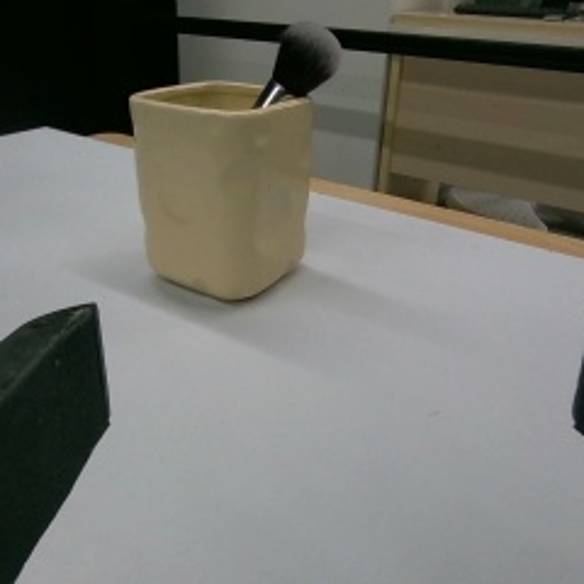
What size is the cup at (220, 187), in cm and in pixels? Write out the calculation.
Physical size ≈ 13.7 cm
Edge pixels: (220, 83), (220, 298)
Apparent size = 298 − 83 = 215 px
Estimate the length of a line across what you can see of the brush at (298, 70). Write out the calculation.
Physical size ≈ 2.8 cm
Edge pixels: (276, 62), (324, 80)
Apparent size = √((324 − 276)² + (80 − 62)²) = 51 px
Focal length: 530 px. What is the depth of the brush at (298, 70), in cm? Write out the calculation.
Distance = focal length × physical size ÷ apparent size = 530 × 2.8 ÷ 51 = 29.1 cm
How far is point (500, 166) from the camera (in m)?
1.398
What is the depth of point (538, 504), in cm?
19.8
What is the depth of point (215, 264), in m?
0.298
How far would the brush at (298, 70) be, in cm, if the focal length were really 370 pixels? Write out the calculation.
Distance = focal length × physical size ÷ apparent size = 370 × 2.8 ÷ 51 = 20.3 cm
